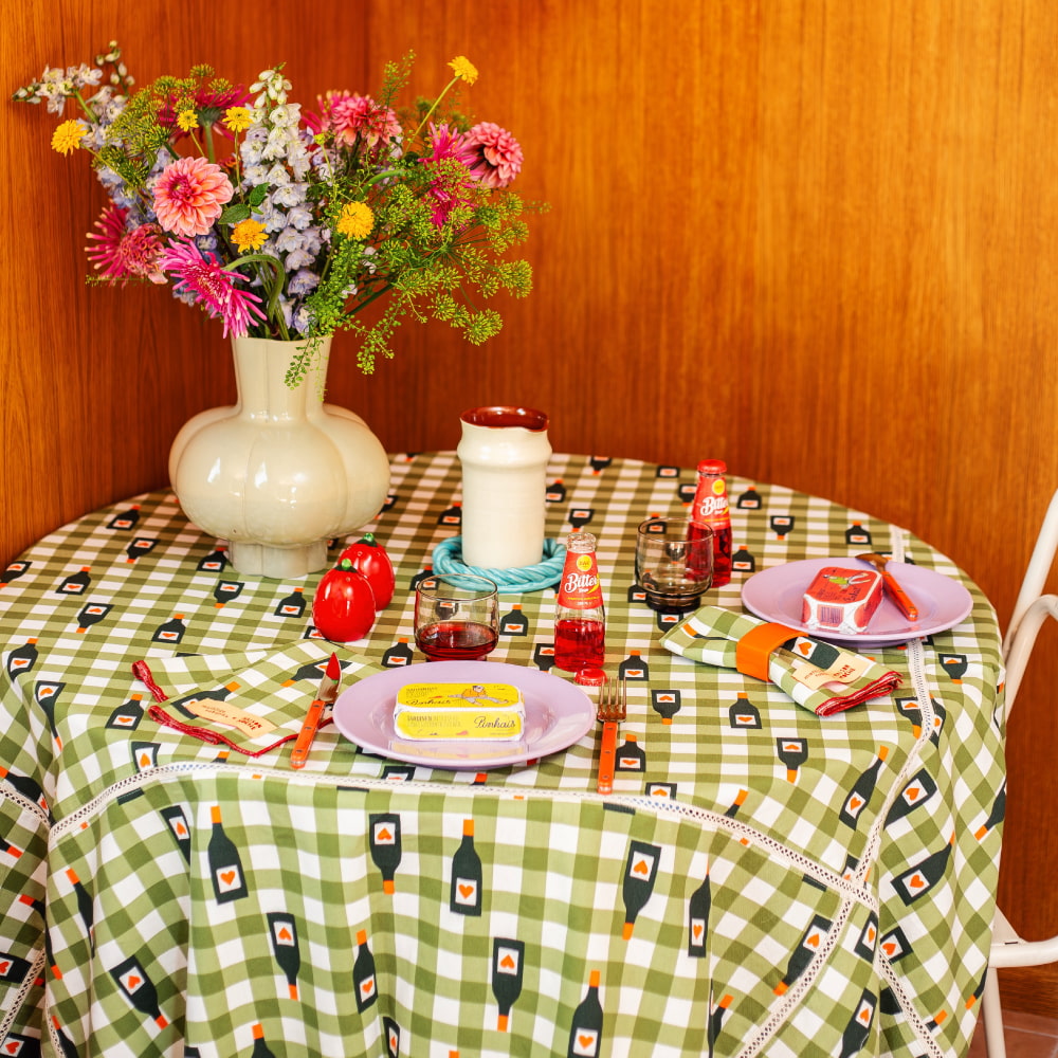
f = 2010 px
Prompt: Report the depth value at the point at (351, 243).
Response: Estimated at 6.3 feet.

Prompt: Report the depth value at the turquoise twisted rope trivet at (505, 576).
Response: Estimated at 6.9 feet.

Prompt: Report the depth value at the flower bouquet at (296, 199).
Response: Estimated at 6.3 feet.

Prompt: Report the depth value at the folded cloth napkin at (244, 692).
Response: Estimated at 6.0 feet.

